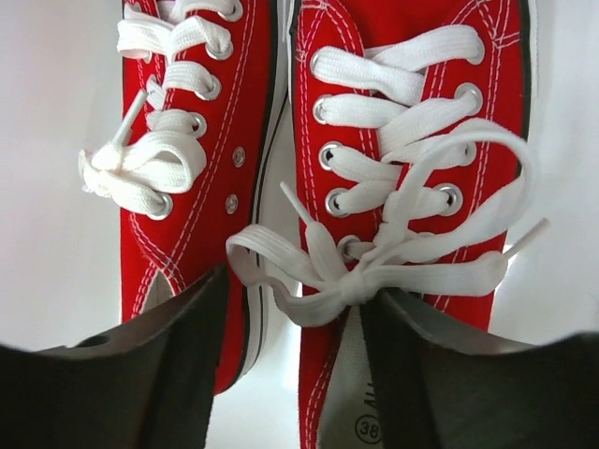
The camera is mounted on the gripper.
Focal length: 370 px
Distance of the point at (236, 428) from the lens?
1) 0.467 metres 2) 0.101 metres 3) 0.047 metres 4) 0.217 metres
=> 4
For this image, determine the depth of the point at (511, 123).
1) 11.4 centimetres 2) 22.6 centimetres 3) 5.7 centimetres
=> 1
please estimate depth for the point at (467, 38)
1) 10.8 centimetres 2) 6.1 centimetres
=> 1
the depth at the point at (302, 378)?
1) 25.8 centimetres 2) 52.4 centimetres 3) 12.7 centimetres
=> 3
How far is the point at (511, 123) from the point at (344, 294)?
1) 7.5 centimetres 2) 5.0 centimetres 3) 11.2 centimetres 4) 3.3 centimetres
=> 1
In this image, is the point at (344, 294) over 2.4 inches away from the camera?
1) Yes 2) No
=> 1
